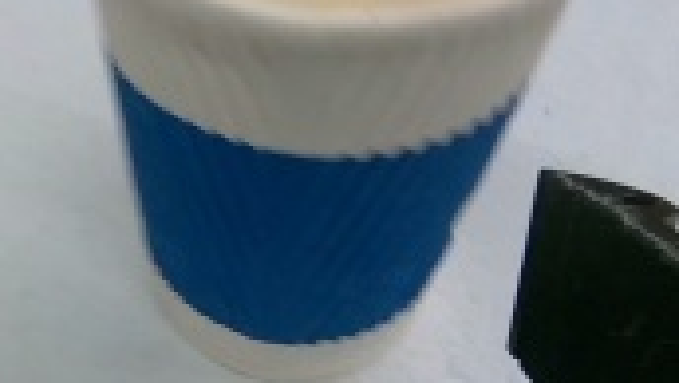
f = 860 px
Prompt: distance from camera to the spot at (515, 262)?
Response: 20.1 centimeters.

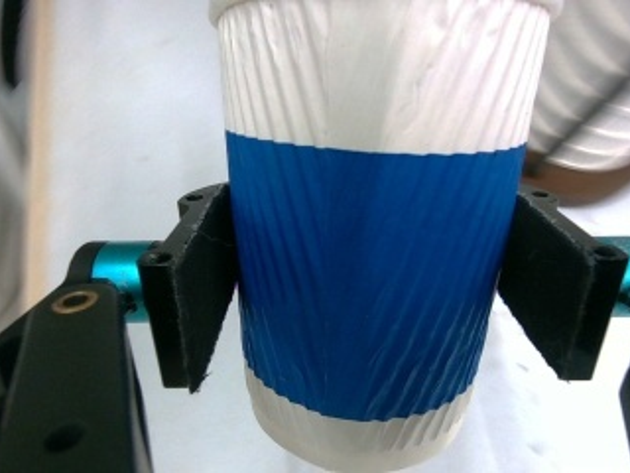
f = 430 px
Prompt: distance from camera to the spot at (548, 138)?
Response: 19.9 centimeters.

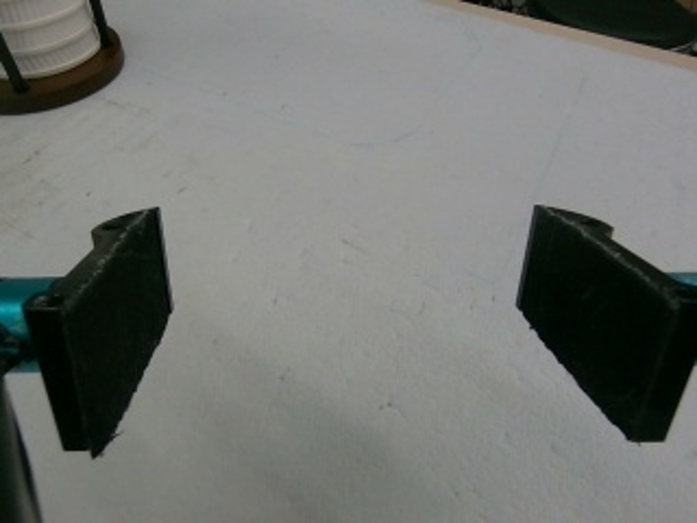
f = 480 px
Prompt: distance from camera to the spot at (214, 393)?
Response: 15.8 centimeters.

